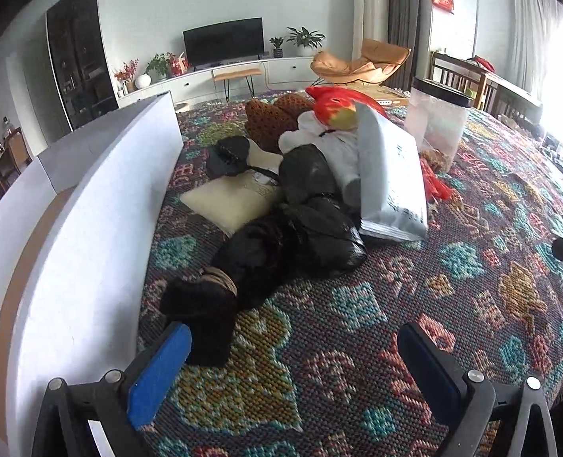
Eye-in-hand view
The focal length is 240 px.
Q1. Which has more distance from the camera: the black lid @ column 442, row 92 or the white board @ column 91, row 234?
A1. The black lid, by depth.

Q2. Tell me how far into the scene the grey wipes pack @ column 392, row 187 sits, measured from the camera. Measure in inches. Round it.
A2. Estimated at 6 inches.

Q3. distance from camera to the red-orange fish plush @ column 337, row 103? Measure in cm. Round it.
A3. 20 centimetres from the camera.

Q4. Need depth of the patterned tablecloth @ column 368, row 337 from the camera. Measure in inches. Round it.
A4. Its depth is about 6 inches.

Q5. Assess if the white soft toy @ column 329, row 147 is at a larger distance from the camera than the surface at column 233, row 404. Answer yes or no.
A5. Yes

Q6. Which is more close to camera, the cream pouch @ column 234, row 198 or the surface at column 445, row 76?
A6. The cream pouch @ column 234, row 198 is nearer.

